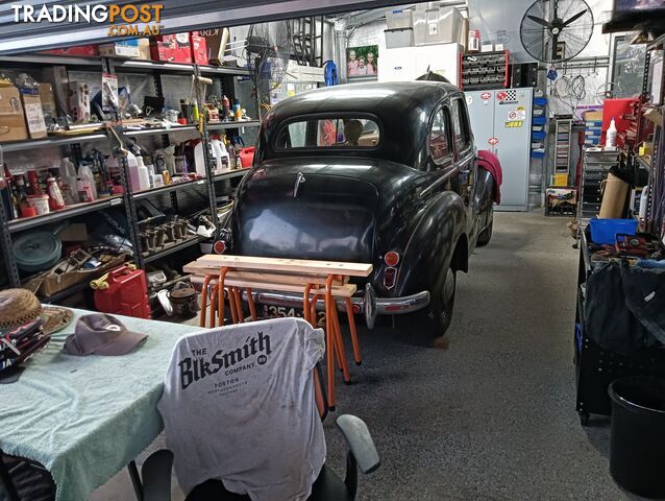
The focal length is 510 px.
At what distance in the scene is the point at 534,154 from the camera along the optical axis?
7.89 metres

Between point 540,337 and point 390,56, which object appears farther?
point 390,56

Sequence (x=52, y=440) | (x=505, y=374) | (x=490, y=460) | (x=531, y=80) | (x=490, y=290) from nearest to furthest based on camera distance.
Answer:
(x=52, y=440)
(x=490, y=460)
(x=505, y=374)
(x=490, y=290)
(x=531, y=80)

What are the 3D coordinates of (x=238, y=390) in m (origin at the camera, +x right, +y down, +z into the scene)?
(-0.30, 0.44, 1.63)

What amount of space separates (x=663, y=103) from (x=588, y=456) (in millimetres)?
2026

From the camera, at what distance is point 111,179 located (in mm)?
4062

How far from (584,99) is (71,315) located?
26.2 feet

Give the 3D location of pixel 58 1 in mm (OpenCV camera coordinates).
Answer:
(-1012, -920, 1904)

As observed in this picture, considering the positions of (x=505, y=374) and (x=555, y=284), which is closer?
(x=505, y=374)

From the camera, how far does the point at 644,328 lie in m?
2.23

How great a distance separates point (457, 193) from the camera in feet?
13.1

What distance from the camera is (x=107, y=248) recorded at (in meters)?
4.01

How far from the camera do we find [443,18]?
7.46m

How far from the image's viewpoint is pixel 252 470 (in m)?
1.63

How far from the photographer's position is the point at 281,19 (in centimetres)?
186

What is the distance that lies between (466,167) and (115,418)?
3.68 metres

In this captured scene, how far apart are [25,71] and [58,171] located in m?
0.72

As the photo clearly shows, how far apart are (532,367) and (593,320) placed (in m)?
1.03

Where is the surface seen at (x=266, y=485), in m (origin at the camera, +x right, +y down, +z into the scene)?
(-0.21, 0.73, 1.60)

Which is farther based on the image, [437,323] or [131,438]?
[437,323]

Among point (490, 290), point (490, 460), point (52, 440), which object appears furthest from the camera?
point (490, 290)

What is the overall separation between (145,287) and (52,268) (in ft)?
2.17

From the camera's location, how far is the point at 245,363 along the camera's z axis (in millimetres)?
1630
